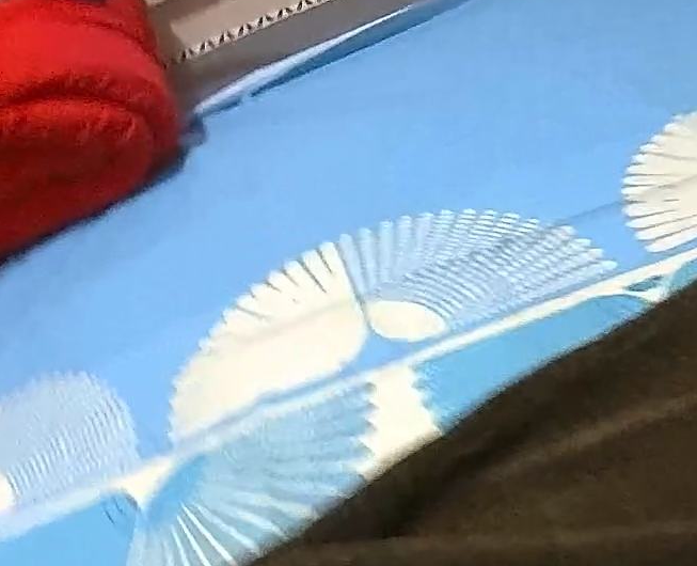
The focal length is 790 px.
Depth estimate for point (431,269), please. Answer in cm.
roughly 48.2 cm
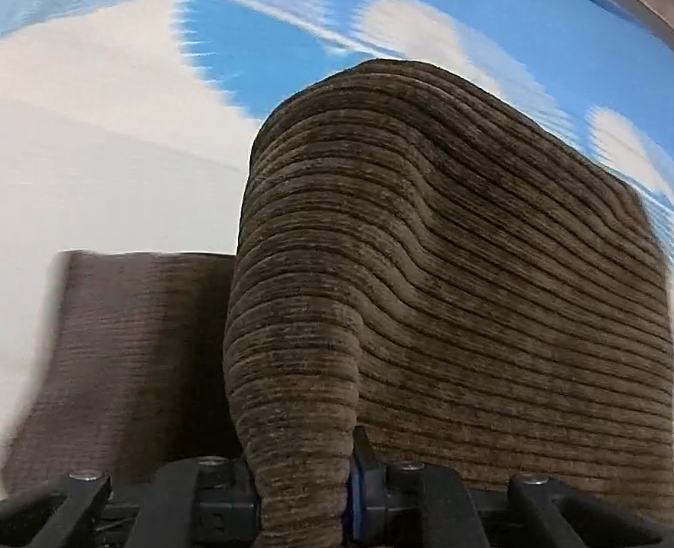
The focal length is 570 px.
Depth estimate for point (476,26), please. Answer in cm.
roughly 60.6 cm
